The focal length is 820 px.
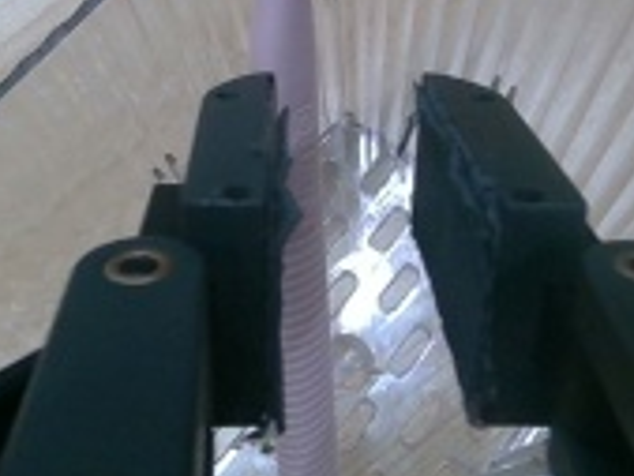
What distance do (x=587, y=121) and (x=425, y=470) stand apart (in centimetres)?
7.9

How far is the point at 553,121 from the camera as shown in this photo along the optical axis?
0.480ft

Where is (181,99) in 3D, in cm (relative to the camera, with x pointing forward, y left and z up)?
(14.1, 2.4, 2.4)

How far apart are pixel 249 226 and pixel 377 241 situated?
0.115 meters

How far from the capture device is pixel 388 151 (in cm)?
19.6

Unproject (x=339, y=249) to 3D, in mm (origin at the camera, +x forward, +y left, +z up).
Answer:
(191, -5, -2)

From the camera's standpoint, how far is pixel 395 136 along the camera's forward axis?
0.631 feet

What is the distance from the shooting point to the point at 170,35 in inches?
4.98

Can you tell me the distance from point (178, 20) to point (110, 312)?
7.1 centimetres

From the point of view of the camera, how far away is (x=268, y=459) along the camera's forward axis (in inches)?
6.89

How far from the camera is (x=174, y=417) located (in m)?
0.058

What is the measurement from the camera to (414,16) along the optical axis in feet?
0.482

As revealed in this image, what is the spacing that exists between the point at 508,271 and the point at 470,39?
0.245 ft

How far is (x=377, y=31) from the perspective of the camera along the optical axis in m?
0.157

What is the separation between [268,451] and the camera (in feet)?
0.574

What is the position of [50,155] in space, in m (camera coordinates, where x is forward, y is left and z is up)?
(0.120, 0.040, 0.012)
